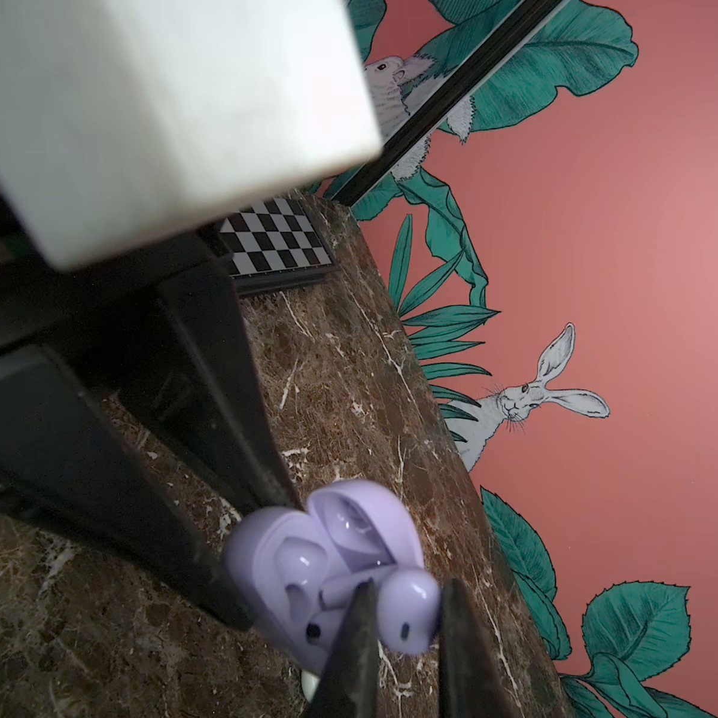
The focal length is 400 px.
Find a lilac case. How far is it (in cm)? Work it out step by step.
Pixel: (298, 559)
Opposite edges: (255, 611), (422, 552)
Span in pixels = sqrt((422 - 255)^2 + (611 - 552)^2) = 177 px
Real span: about 4.3 cm
Depth = focal length * real span / span in pixels = 400 * 4.3 / 177 = 9.7 cm
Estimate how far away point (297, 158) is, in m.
0.042
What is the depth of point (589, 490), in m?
0.742
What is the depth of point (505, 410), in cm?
80.1
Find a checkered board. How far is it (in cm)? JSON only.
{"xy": [282, 258], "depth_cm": 56.6}
